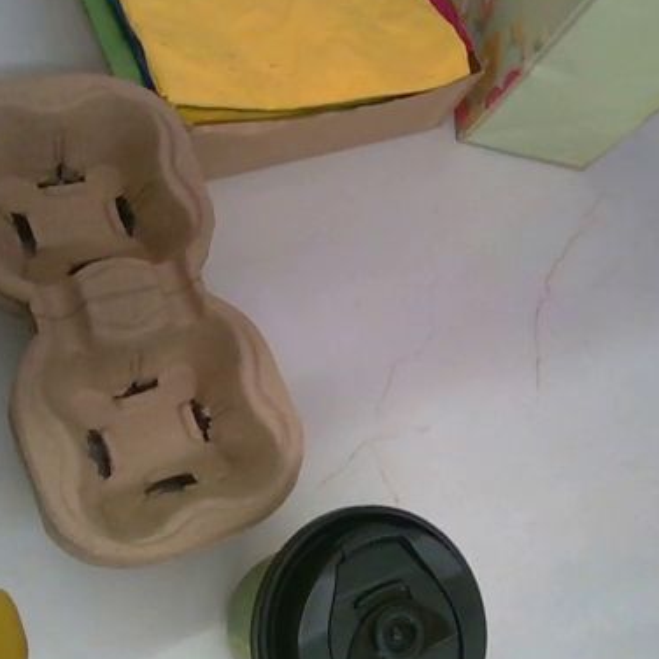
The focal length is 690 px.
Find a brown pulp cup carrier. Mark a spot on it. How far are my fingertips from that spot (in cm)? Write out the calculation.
Where the fingertips would meet: pixel (366, 623), depth ≈ 9.4 cm
Brown pulp cup carrier: pixel (156, 428), depth ≈ 31.5 cm
Forward = object depth − fingertip depth = 31.5 − 9.4 = 22.1 cm
Right of the fingertips ≈ -9.2 cm
Down from the fingertips ≈ -0.7 cm
Straight-line distance = √(forward² + right² + down²) = √(22.1² + (-9.2)² + (-0.7)²) = 23.9 cm
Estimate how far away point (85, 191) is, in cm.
33.2
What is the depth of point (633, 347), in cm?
48.9
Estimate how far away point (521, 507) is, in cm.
41.3
